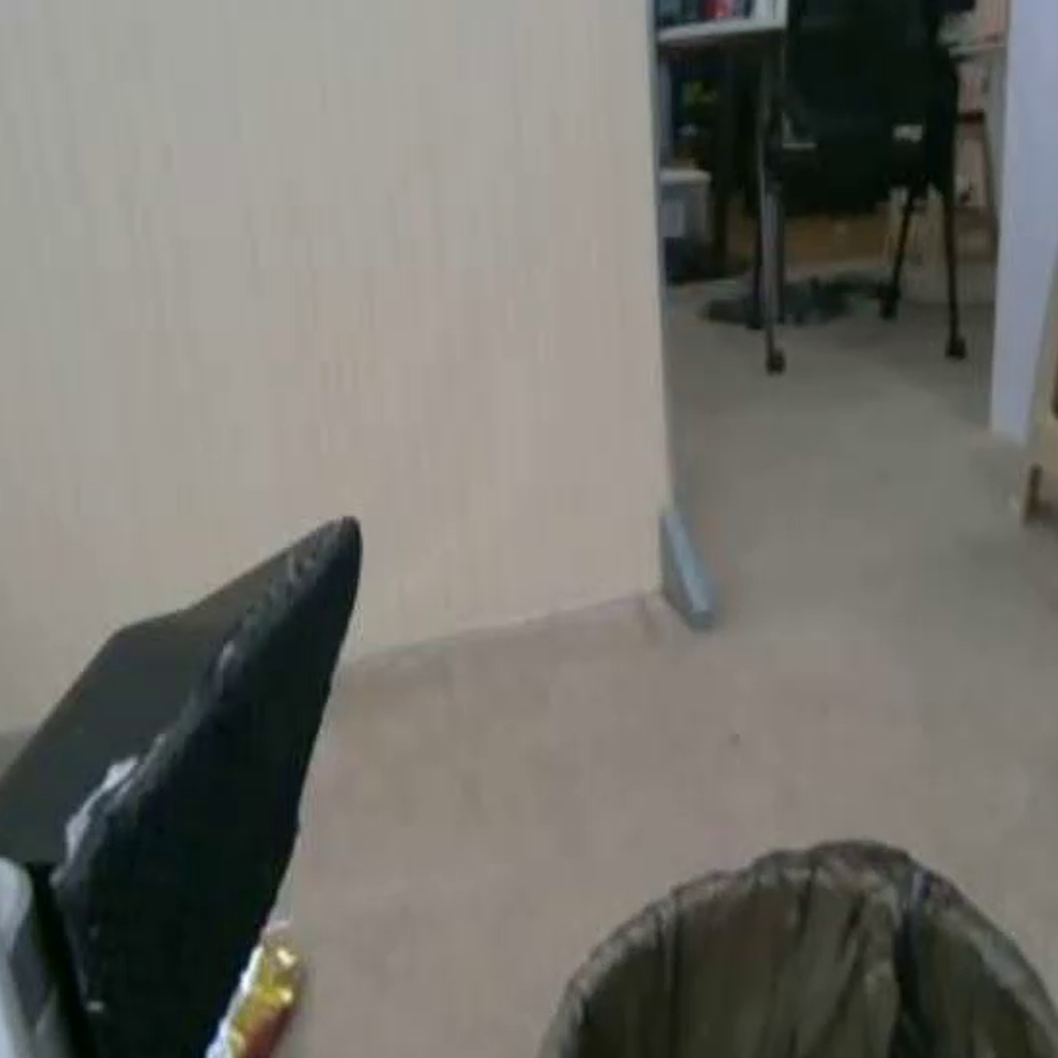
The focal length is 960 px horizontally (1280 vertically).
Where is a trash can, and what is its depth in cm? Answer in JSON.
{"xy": [814, 1014], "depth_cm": 55.7}
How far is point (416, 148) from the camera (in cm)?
127.7
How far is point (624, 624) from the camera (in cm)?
145.2
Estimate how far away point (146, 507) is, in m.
1.27
